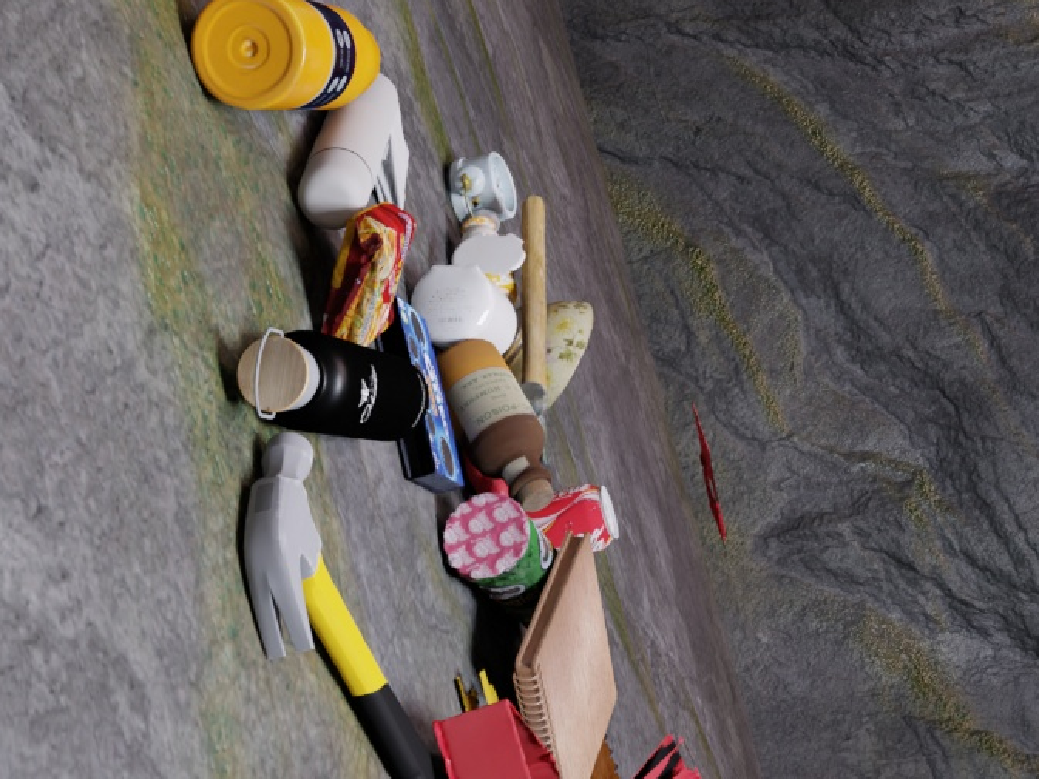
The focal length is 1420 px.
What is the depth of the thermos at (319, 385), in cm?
88.2
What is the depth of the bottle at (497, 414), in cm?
119.6
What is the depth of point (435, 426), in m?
1.12
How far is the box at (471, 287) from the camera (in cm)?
128.8
